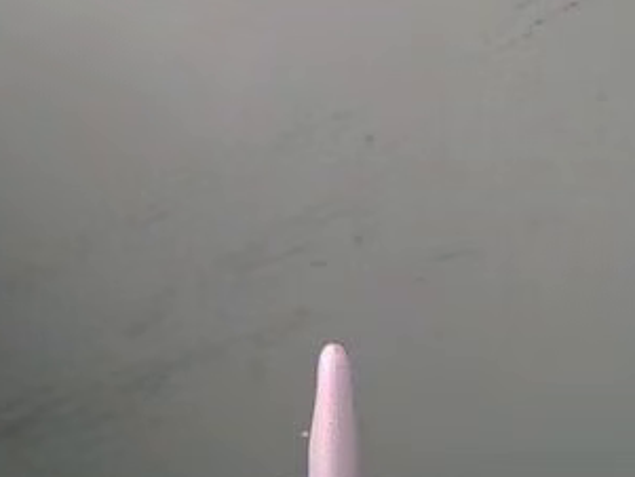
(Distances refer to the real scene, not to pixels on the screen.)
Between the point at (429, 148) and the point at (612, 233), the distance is 0.154 m.
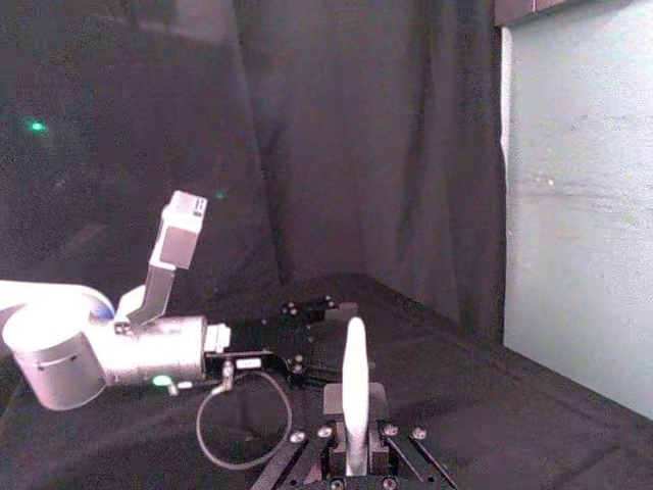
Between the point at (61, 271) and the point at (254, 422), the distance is 0.498 m.
